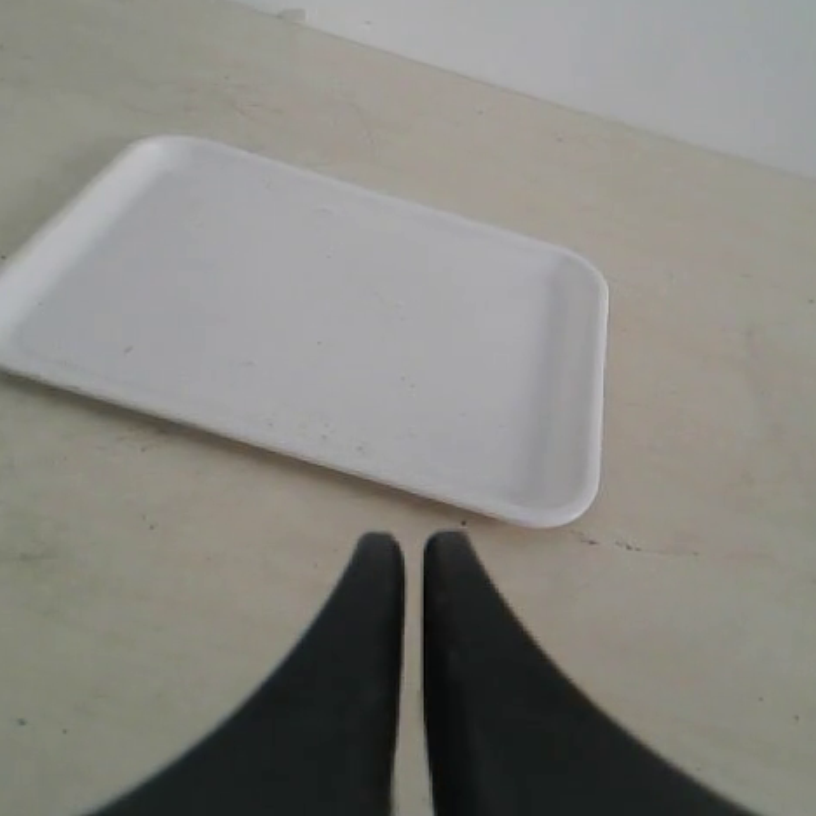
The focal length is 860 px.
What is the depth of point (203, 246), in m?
0.418
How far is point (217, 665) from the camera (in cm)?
26.6
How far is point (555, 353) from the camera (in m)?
0.413
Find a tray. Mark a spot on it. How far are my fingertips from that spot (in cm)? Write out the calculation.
Where the fingertips would meet: pixel (422, 590), depth: about 12.0 cm
Tray: pixel (264, 302), depth: about 39.6 cm
Ahead = object depth - fingertip depth = 39.6 - 12.0 = 27.6 cm
Right of the fingertips: about -7.4 cm
Down from the fingertips: about -5.9 cm
Distance = sqrt(ahead^2 + right^2 + down^2) = sqrt(27.6^2 + (-7.4)^2 + (-5.9)^2) = 29.2 cm
